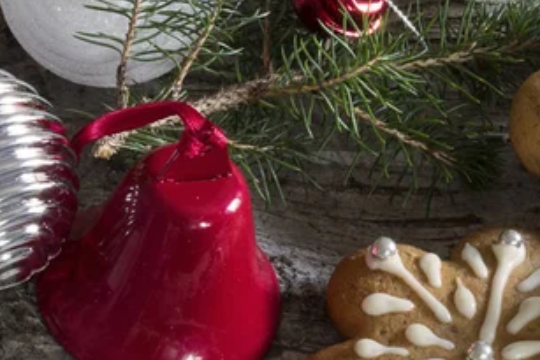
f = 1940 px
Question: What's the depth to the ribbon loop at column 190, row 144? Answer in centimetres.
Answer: Seen from the camera, the ribbon loop at column 190, row 144 lies at a depth of 43.1 centimetres.

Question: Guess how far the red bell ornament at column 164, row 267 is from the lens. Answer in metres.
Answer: The red bell ornament at column 164, row 267 appears at a camera distance of 0.439 metres.

